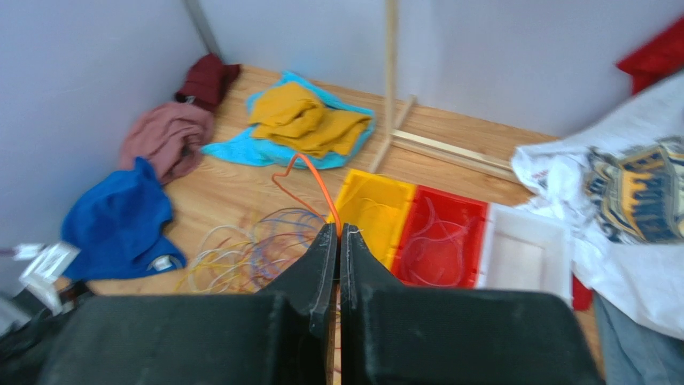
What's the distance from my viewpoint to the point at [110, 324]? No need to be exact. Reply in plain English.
It's about 32 mm away.

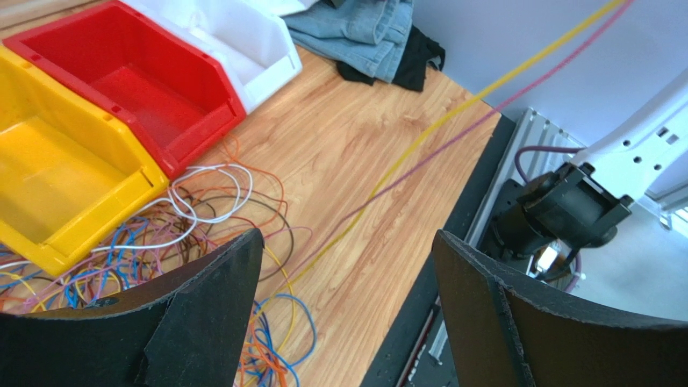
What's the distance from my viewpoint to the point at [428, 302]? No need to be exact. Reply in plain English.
It's about 403 mm away.

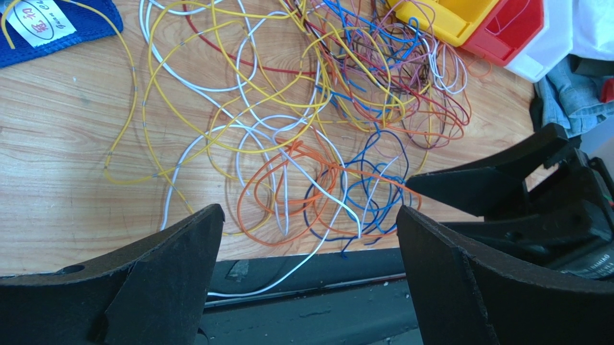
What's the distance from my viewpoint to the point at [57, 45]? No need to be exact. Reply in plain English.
It's about 183 mm away.

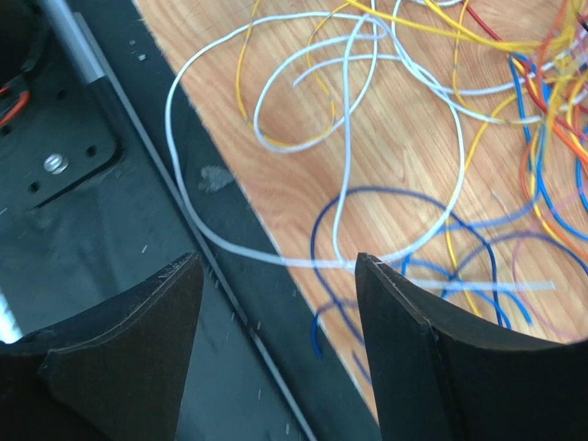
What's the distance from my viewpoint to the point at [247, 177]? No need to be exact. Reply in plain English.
It's about 227 mm away.

